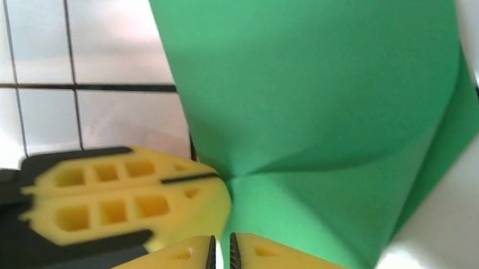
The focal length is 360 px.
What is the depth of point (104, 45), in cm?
18.0
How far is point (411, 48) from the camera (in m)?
0.086
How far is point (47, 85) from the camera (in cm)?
23.6
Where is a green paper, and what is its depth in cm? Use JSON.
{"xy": [304, 16], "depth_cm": 10.4}
